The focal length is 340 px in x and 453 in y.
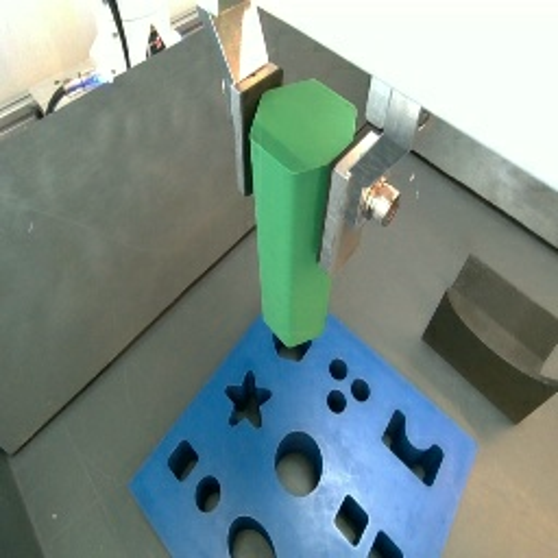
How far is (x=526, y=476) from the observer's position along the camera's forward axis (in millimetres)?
349

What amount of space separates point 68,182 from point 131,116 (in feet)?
0.306

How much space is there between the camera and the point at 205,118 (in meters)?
0.455

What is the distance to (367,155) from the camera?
0.360ft

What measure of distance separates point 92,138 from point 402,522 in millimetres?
429

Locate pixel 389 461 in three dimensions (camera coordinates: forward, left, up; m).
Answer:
(0.310, -0.106, -0.123)

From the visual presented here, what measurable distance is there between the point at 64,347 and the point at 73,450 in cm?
8.3

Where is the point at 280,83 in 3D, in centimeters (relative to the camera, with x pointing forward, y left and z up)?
(14.3, -0.3, 6.2)

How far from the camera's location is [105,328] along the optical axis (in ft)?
1.295

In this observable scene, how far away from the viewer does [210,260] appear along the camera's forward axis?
1.526ft

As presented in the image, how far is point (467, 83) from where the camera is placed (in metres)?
0.067

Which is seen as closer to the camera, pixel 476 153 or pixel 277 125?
pixel 277 125

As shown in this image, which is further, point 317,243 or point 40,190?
point 40,190

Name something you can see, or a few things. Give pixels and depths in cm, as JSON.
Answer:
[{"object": "blue block", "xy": [208, 447], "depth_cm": 31.5}]

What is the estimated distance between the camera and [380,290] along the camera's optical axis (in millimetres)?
458

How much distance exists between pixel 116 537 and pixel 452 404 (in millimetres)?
367

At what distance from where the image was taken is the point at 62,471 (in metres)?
0.352

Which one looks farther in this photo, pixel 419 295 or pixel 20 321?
pixel 419 295
